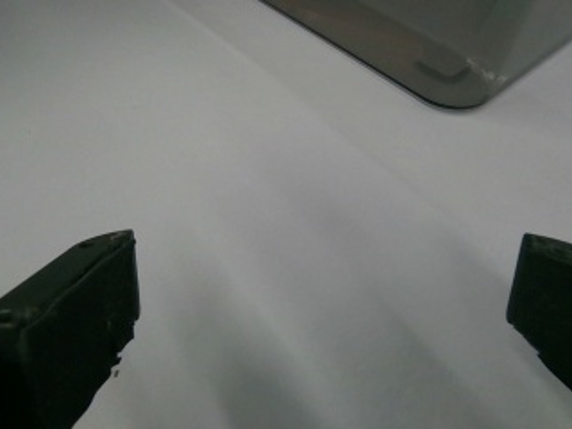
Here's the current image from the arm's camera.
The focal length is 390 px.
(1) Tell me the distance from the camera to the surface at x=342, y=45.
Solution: 20.5 cm
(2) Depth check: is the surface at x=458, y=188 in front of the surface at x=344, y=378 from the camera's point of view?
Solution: no
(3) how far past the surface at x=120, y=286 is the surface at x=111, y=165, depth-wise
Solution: 9.5 cm
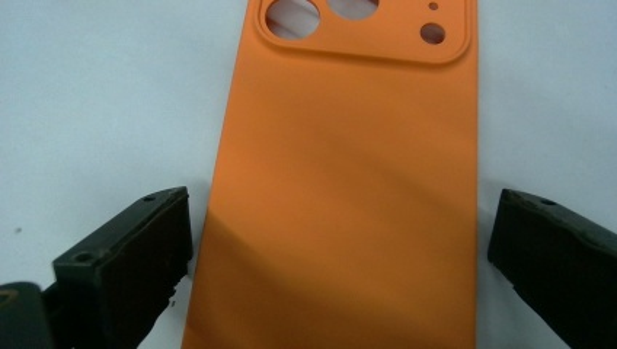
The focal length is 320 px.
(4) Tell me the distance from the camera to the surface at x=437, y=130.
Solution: 9.6 cm
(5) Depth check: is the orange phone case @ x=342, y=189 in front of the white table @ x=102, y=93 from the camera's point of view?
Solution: yes
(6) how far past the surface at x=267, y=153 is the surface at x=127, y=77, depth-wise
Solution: 2.6 cm
